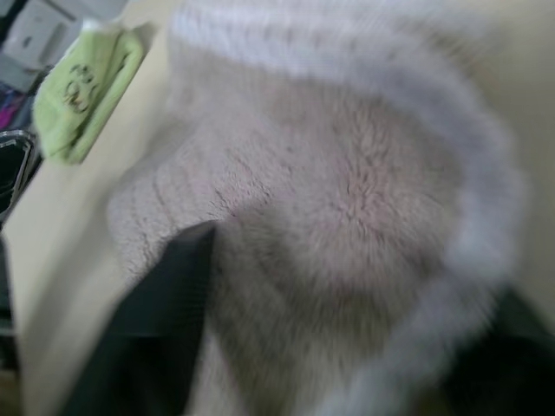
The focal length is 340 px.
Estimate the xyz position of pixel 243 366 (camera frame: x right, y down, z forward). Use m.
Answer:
(-0.007, 0.039, 0.083)

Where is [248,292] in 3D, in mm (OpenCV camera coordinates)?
(-6, 22, 88)

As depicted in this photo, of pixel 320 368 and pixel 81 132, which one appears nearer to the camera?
pixel 320 368

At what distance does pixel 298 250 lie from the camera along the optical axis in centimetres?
8.4

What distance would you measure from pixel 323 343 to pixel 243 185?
0.168ft

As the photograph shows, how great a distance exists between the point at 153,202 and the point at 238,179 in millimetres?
45

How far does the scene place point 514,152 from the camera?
0.242ft

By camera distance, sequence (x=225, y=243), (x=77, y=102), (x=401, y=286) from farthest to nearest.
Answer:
(x=77, y=102) > (x=225, y=243) > (x=401, y=286)

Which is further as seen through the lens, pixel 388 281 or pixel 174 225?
pixel 174 225

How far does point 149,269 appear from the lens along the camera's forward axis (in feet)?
0.241

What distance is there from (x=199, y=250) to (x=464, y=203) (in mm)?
55

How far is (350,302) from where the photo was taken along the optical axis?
0.240ft

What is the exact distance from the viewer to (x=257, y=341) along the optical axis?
0.272 ft

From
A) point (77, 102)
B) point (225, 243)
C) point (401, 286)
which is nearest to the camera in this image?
point (401, 286)

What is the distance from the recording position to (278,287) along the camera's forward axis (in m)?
0.084

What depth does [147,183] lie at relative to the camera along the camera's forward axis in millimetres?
141

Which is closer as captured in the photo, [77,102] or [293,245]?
[293,245]

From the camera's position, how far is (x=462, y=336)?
0.060m

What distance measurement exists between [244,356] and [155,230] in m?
0.061

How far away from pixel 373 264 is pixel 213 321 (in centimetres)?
4.4

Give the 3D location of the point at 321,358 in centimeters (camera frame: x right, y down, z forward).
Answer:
(1.0, 3.3, 7.4)

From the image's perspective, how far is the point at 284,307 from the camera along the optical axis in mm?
82

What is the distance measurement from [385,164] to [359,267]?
0.023 metres
